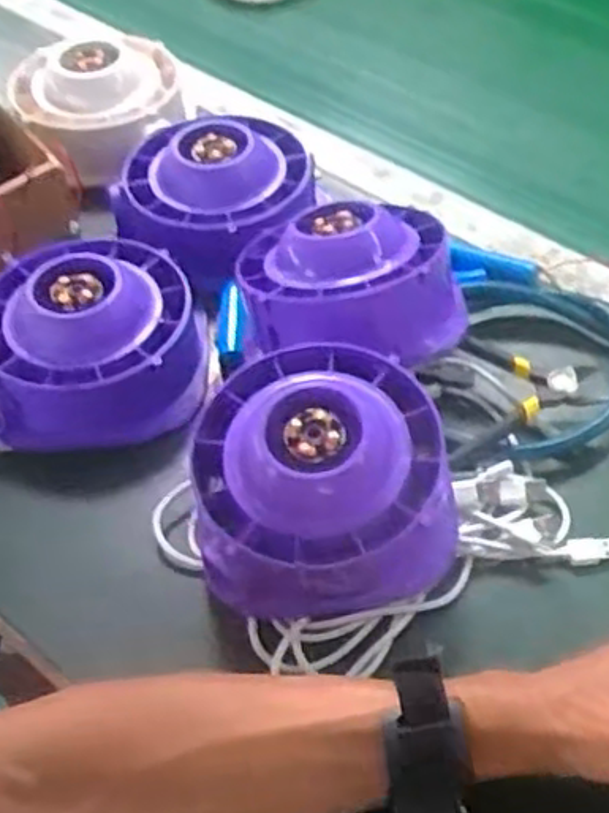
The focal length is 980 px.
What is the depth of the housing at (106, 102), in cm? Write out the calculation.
Opposite edges: (45, 146), (159, 43)
Physical size ≈ 12.1 cm
Apparent size = √((159 - 45)² + (146 - 43)²) = 154 px
Depth = focal length · physical size / apparent size = 980 · 12.1 / 154 = 77.0 cm
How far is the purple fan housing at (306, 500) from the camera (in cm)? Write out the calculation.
Opposite edges: (319, 345), (319, 620)
Physical size ≈ 14.6 cm
Apparent size = 620 - 345 = 275 px
Depth = focal length · physical size / apparent size = 980 · 14.6 / 275 = 52.0 cm
